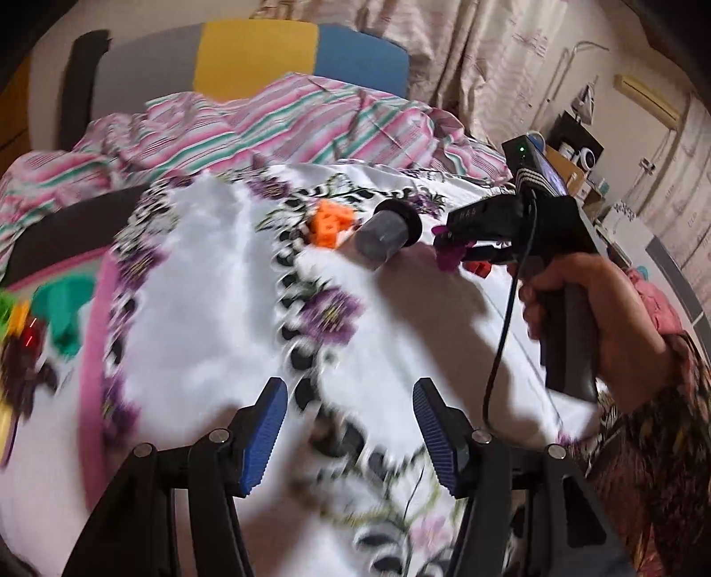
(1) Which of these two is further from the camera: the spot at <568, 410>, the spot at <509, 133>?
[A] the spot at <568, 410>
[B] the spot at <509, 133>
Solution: [B] the spot at <509, 133>
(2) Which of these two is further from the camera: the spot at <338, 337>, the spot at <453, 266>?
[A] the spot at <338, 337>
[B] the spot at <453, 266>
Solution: [B] the spot at <453, 266>
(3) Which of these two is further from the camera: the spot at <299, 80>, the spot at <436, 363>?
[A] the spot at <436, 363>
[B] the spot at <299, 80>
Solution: [B] the spot at <299, 80>
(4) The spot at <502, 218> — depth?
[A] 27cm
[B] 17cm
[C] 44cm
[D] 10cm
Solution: [B] 17cm
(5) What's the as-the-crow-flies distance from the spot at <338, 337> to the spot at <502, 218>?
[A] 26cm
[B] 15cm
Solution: [B] 15cm
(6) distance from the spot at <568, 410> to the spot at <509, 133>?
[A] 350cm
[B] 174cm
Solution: [B] 174cm
